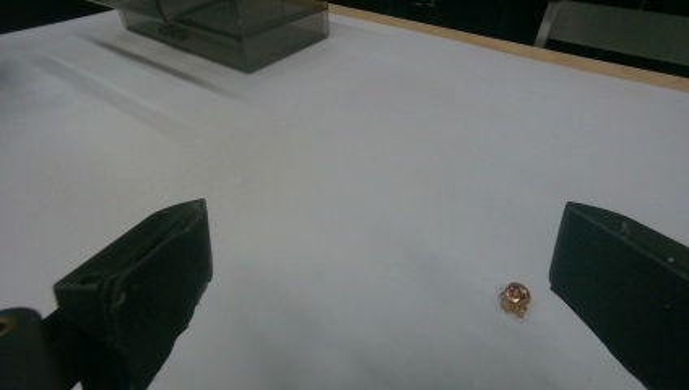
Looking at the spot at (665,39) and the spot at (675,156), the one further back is the spot at (665,39).
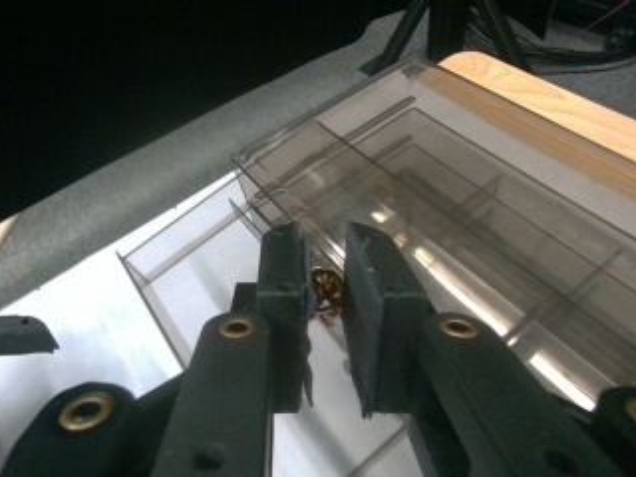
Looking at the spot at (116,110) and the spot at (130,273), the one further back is the spot at (116,110).
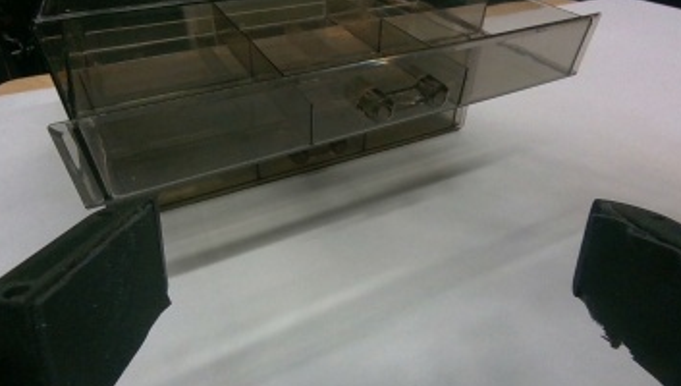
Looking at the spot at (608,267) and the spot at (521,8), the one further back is the spot at (521,8).
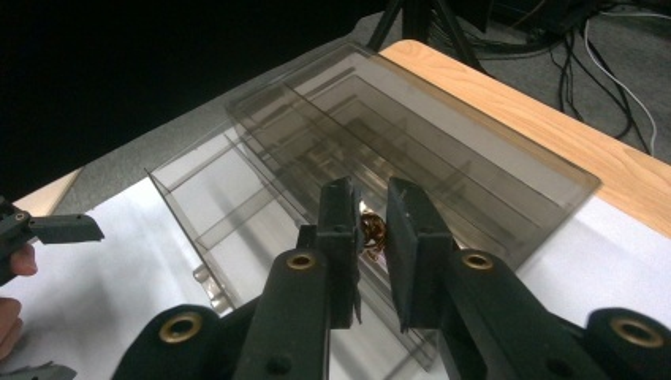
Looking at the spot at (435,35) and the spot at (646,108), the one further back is the spot at (435,35).
